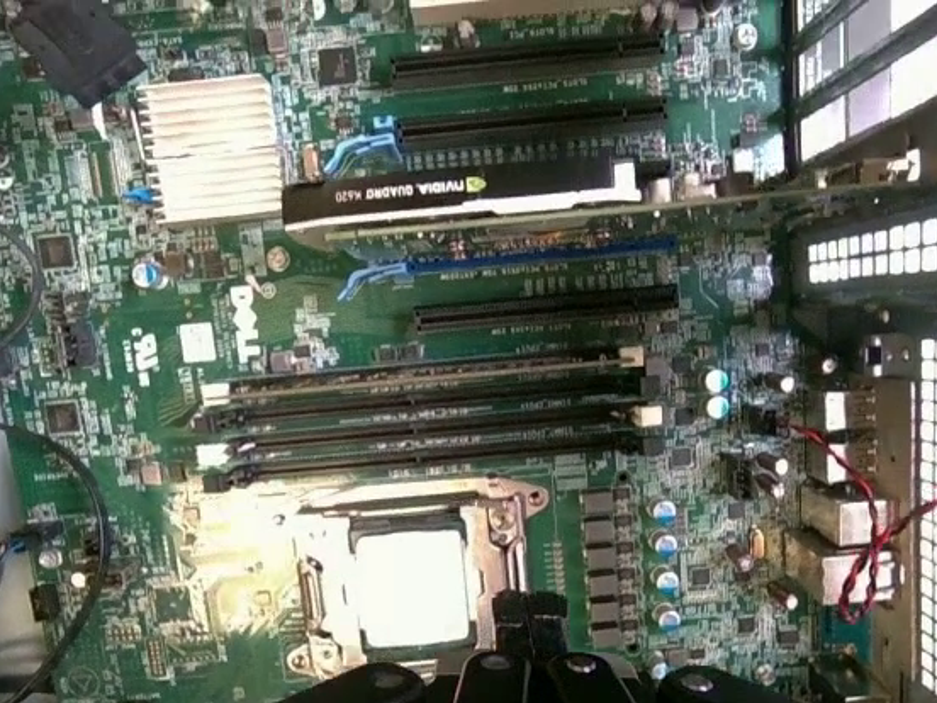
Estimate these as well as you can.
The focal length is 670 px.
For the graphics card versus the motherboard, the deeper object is the motherboard.
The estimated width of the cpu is 4.0 centimeters.
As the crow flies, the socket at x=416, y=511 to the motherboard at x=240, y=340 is 8.8 centimeters.
